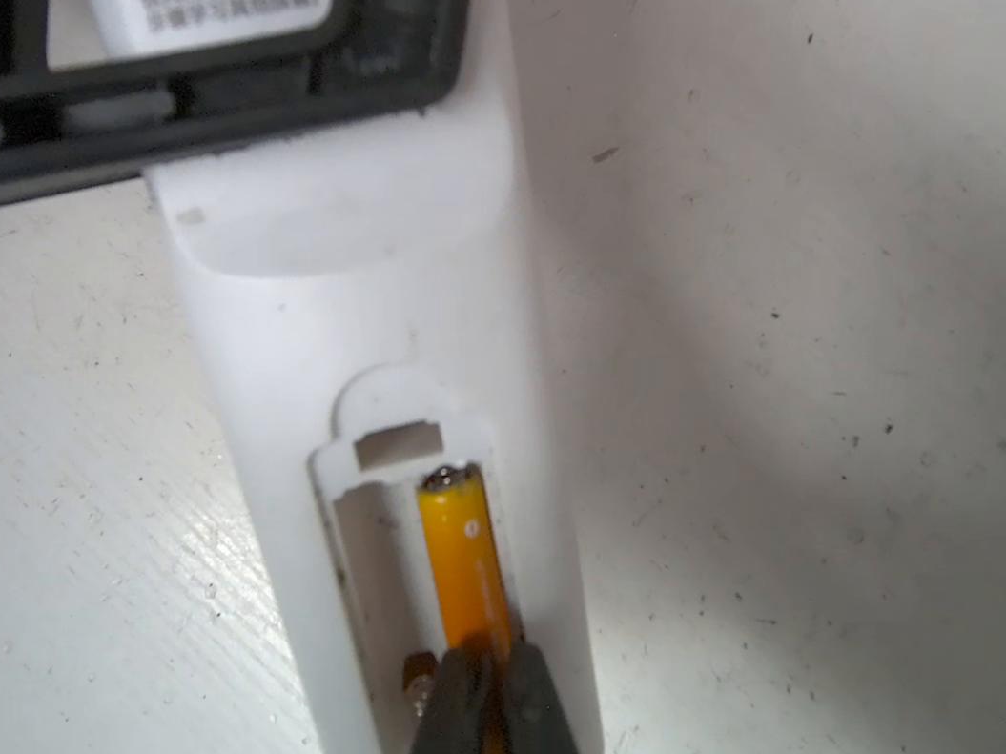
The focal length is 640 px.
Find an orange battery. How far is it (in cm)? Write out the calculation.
Location: (454, 504)
Endpoints: (445, 467), (480, 644)
Span in the image = √((480 − 445)² + (644 − 467)²) = 180 px
True span ≈ 2.5 cm
Depth = focal length × true span ÷ span in the image = 640 × 2.5 ÷ 180 = 8.9 cm
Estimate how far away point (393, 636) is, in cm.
9.6
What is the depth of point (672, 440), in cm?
18.8
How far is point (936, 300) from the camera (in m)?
0.190
